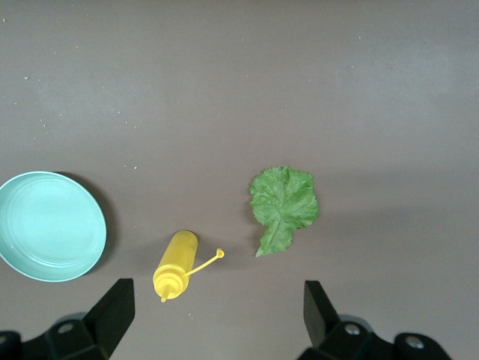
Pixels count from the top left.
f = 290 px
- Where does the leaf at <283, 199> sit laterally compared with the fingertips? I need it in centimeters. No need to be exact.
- 9 cm to the right.
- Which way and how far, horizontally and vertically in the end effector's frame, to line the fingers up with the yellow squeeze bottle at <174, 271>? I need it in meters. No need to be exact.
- 0.08 m to the left, then 0.09 m down.
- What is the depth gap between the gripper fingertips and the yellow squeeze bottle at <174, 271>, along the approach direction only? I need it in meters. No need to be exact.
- 0.21 m.
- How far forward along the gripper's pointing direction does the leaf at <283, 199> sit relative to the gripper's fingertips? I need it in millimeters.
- 337 mm.
